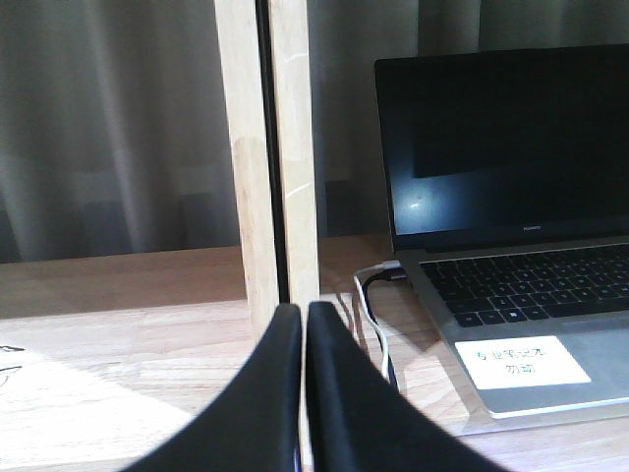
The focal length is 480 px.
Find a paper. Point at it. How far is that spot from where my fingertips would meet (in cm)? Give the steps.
Where the fingertips would meet: at (304, 336), depth ≈ 12.0 cm
Paper: at (512, 363), depth ≈ 34.4 cm
Ahead = object depth − fingertip depth = 34.4 − 12.0 = 22.4 cm
Right of the fingertips ≈ 14.7 cm
Down from the fingertips ≈ 7.4 cm
Distance = √(ahead² + right² + down²) = √(22.4² + 14.7² + 7.4²) = 27.8 cm
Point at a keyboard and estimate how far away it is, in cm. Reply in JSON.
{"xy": [571, 282], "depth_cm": 43.4}
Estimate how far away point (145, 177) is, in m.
0.606
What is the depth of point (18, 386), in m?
0.349
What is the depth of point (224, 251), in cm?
54.9
